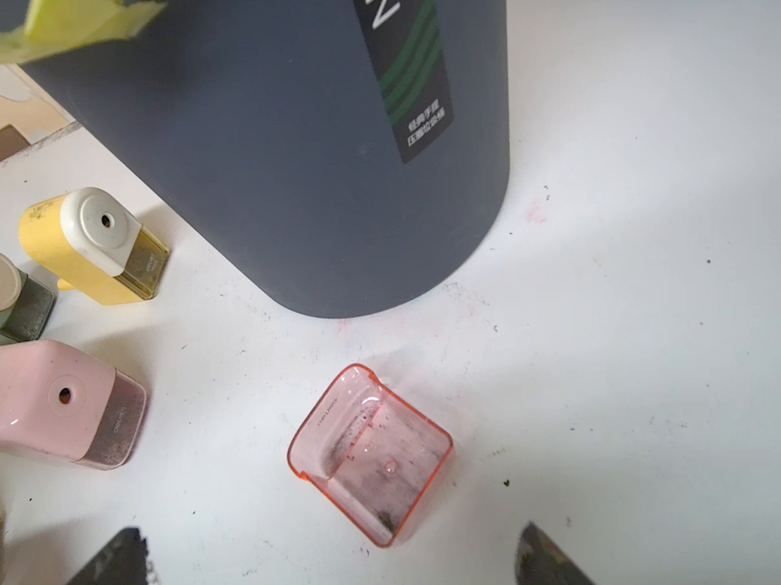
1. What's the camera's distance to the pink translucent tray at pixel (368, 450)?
21.7 centimeters
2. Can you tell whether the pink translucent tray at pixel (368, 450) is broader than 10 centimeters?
no
